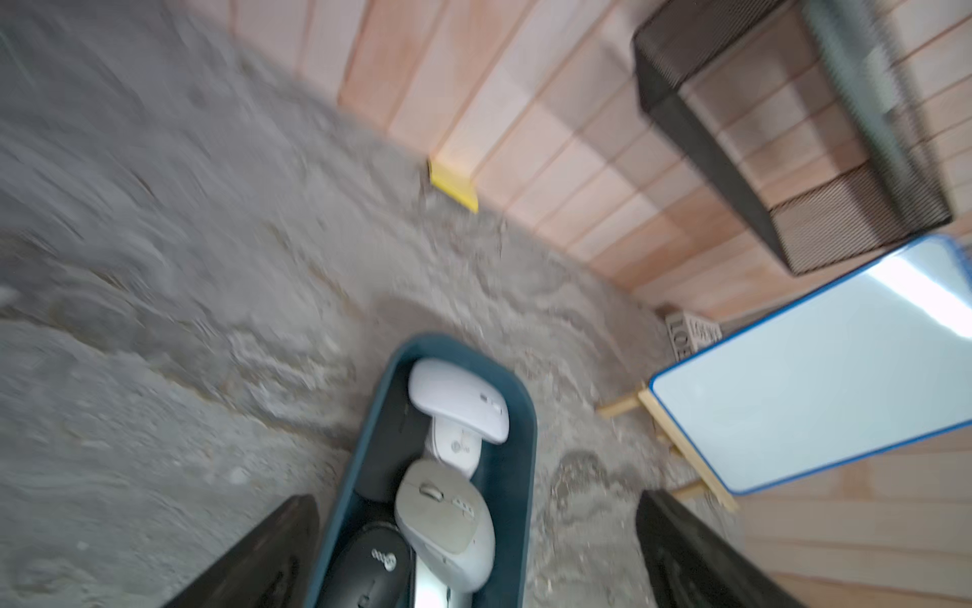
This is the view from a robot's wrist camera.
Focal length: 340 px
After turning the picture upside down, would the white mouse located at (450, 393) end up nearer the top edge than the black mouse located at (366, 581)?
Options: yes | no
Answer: no
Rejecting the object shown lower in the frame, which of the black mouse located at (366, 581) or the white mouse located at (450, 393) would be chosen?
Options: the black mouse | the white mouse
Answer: the white mouse
